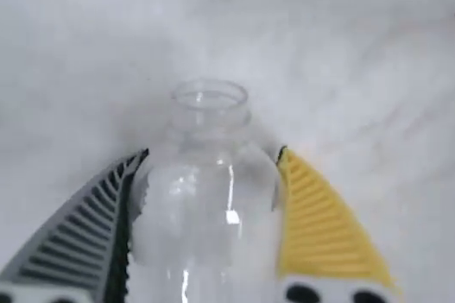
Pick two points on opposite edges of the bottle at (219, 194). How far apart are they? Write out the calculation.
True span ≈ 4.0 cm
Endpoints: (131, 192), (282, 196)
Apparent span = sqrt((282 - 131)^2 + (196 - 192)^2) = 151 px
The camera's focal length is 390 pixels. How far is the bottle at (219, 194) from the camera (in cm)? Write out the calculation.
Distance from the camera = focal length * true span / apparent span = 390 * 4.0 / 151 = 10.3 cm
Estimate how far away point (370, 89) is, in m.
0.122
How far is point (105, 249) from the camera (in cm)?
8.6
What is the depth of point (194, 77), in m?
0.120
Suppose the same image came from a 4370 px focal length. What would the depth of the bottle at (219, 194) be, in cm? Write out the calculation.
Distance from the camera = focal length * true span / apparent span = 4370 * 4.0 / 151 = 115.8 cm
